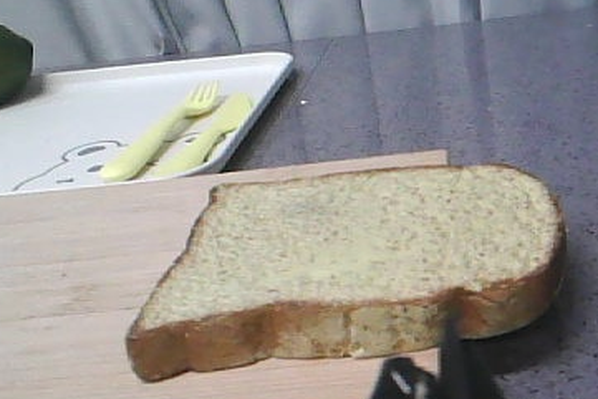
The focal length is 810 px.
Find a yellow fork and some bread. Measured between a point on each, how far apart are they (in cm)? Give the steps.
Yellow fork: pixel (161, 131), depth ≈ 51.6 cm
Bread: pixel (360, 259), depth ≈ 27.7 cm
Gap in the image plane ≈ 15.5 cm
Depth gap = 51.6 − 27.7 = 23.9 cm
Total distance = √(gap in the image plane² + depth gap²) = √(15.5² + 23.9²) = 28.5 cm
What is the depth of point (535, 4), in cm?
74.6
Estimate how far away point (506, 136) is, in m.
0.466
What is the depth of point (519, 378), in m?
0.262
